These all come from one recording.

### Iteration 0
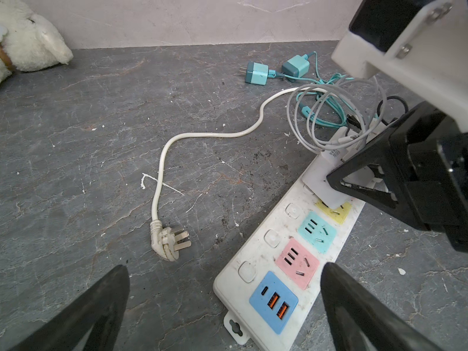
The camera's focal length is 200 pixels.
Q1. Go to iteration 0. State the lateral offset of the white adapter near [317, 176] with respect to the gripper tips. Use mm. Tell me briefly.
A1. 103 millimetres right or so.


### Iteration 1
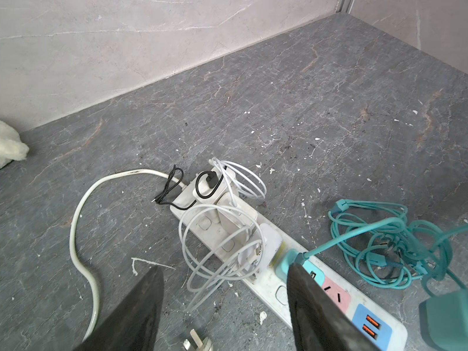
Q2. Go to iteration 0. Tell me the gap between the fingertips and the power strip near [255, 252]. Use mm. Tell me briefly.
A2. Roughly 114 millimetres.

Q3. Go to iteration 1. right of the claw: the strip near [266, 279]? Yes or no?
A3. Yes

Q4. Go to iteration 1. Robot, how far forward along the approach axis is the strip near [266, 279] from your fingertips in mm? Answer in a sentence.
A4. That'd be 91 millimetres.

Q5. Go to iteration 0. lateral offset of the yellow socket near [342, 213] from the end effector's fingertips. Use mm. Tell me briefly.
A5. 140 millimetres right.

